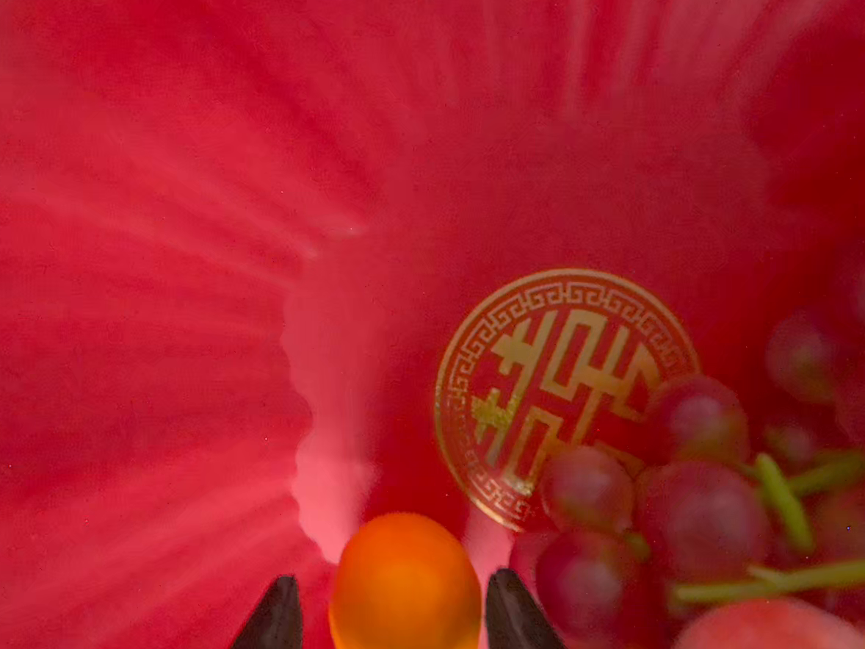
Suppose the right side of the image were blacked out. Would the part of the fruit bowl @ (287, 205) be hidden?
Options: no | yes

no

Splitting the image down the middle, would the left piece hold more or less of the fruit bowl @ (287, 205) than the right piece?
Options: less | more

more

